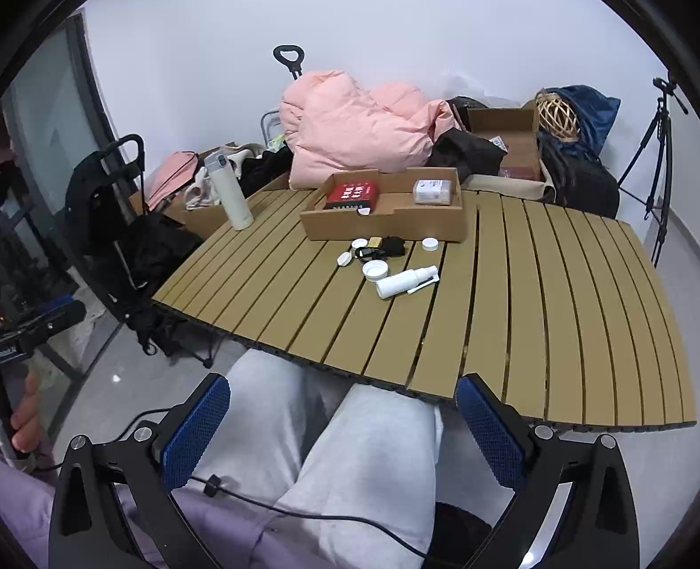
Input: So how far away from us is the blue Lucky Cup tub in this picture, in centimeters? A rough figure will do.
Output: I can't answer that: there isn't a blue Lucky Cup tub in the photo.
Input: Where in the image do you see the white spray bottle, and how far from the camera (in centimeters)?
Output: (406, 281), 39 cm
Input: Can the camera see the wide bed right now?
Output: no
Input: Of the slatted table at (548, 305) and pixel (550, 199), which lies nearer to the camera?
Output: the slatted table at (548, 305)
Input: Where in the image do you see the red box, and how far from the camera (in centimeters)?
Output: (351, 192), 63 cm
